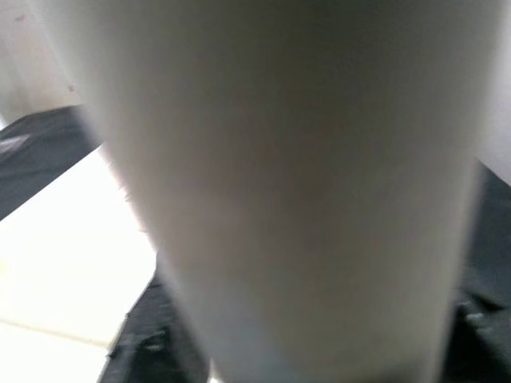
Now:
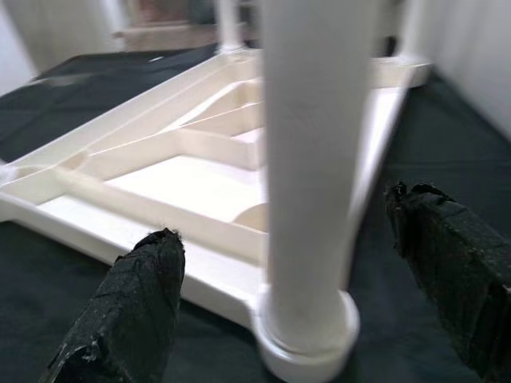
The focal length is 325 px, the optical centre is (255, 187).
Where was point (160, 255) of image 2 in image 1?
on the gripper
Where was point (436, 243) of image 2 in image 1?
on the gripper
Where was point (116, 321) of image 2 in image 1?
on the gripper
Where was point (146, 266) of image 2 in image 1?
on the gripper
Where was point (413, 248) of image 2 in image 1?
on the gripper
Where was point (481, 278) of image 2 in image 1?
on the gripper
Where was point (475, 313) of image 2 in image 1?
on the gripper
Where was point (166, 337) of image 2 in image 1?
on the gripper
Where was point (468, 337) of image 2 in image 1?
on the gripper
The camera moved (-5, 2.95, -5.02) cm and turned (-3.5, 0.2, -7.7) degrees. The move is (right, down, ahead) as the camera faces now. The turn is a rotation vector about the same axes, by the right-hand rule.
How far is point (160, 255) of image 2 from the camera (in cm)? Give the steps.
Same point in image 1: it moves with the camera, so can't triangulate
Depth: about 8.4 cm
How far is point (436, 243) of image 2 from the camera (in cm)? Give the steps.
Same point in image 1: it moves with the camera, so can't triangulate
Depth: about 7.9 cm
